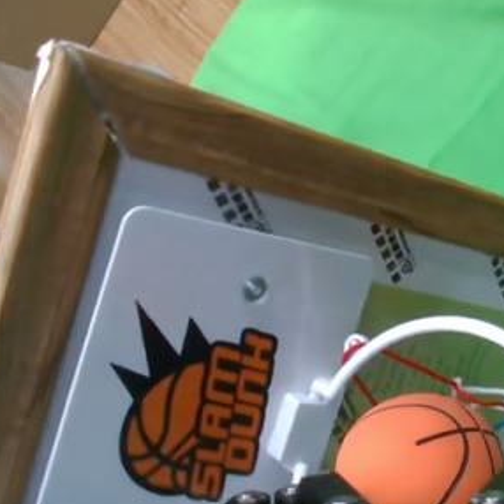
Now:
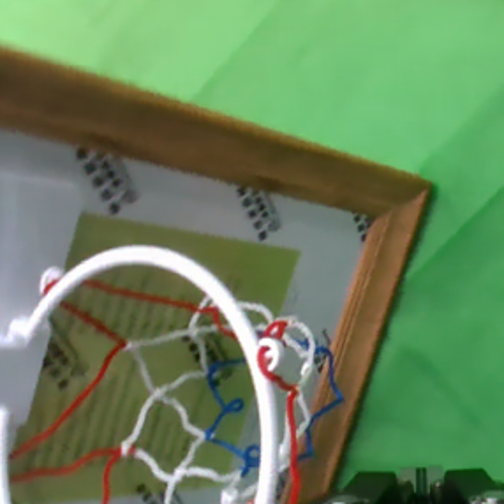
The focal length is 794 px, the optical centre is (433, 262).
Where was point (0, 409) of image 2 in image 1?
[299, 463]
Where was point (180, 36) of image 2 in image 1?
[407, 118]
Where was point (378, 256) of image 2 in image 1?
out of view
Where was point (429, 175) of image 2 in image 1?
out of view
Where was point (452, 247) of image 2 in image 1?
out of view
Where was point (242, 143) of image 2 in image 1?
[502, 216]
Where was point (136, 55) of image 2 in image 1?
[365, 137]
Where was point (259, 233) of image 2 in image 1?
out of view
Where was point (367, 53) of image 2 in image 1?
out of view
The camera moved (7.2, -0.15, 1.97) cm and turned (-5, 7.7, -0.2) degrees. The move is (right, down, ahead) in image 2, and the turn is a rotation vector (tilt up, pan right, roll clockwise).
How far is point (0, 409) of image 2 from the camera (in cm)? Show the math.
Match in image 1: (299, 463)
Lens distortion: small
Corrected for the turn = (299, 463) rotated by (5, -7.7, 0.2) degrees = (189, 395)
Shift in x = 189 - 0 = 189 px
Pixels from centre = 189 - 433 = -244 px
Depth = (focal length × move right - pixels from centre × move ahead) / shift = (794 × 7.2 - (-244) × 1.97) / 189 = (5716.8 - (-480.68)) / 189 = 6197.48 / 189 = 32.8 cm
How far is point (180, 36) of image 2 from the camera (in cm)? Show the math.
Match in image 1: (407, 118)
Lens distortion: small
Corrected for the turn = (407, 118) rotated by (5, -7.7, 0.2) degrees = (298, 42)
Shift in x = 298 - 180 = 118 px
Pixels from centre = 298 - 433 = -135 px
Depth = (focal length × move right - pixels from centre × move ahead) / shift = (794 × 7.2 - (-135) × 1.97) / 118 = (5716.8 - (-265.95)) / 118 = 5982.75 / 118 = 50.7 cm
